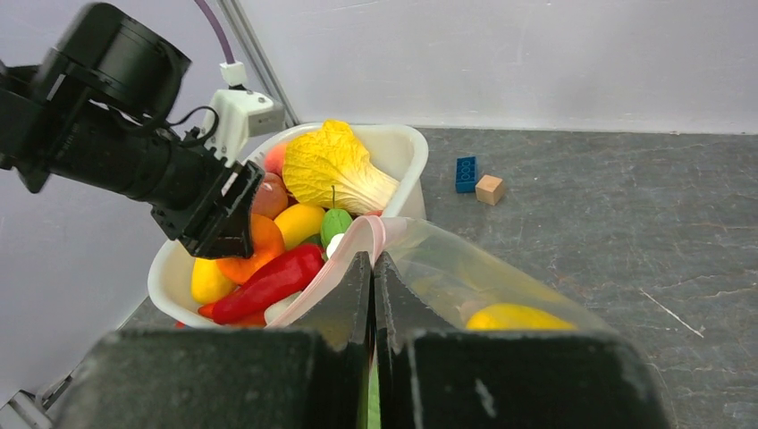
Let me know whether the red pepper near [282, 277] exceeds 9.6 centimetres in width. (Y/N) N
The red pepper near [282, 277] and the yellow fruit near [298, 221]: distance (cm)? 11.7 centimetres
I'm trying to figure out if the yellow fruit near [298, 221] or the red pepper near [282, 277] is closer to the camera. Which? The red pepper
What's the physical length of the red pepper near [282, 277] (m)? 0.134 metres
